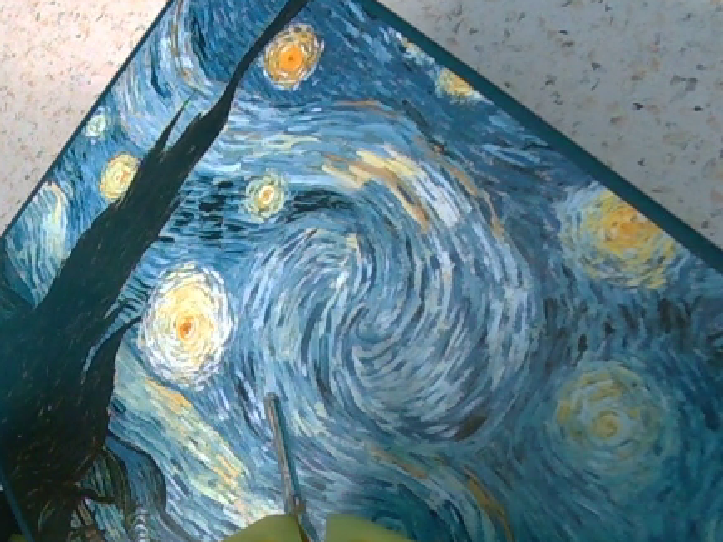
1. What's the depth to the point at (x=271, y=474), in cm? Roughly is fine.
11
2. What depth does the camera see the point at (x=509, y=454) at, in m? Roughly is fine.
0.09
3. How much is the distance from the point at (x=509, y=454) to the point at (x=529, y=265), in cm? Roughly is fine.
3
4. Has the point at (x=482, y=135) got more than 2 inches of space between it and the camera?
yep
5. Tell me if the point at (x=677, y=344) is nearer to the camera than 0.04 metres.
nope
